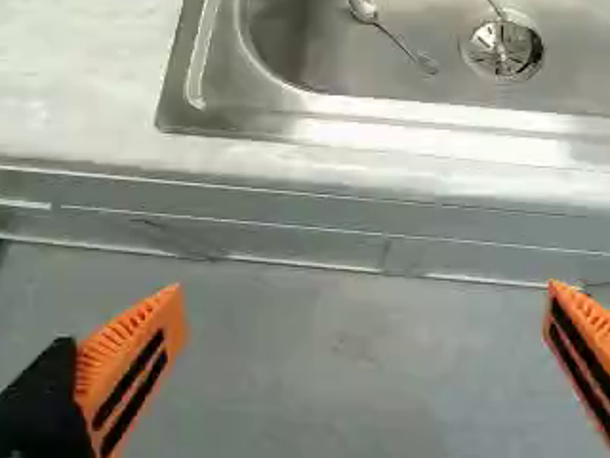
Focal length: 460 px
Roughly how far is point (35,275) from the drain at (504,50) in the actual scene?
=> 1129 millimetres.
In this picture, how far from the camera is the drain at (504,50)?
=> 545 millimetres.
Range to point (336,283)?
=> 1085 millimetres.
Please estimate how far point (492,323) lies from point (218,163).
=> 874 millimetres.
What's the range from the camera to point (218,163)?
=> 351 millimetres.
